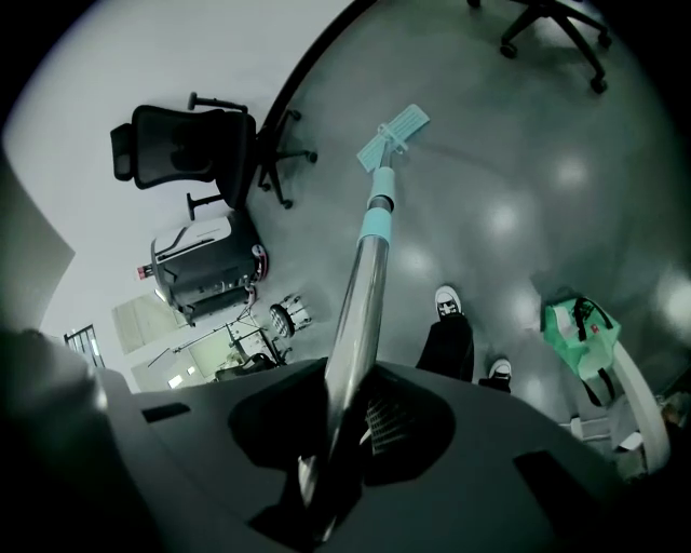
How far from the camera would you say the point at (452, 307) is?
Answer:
Maybe 59.8 centimetres.
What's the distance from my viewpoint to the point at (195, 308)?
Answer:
The camera is 159.3 centimetres from the point at (195, 308).
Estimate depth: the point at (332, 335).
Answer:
Somewhere near 129.0 centimetres.
